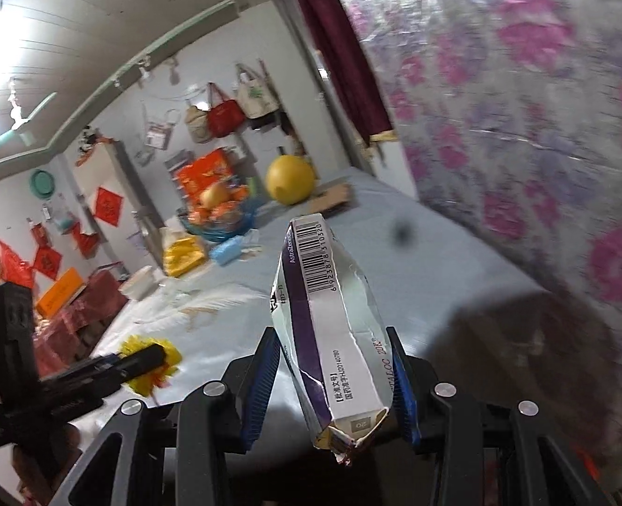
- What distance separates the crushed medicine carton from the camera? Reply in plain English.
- From where the picture was taken, the crushed medicine carton is about 10.8 centimetres away.
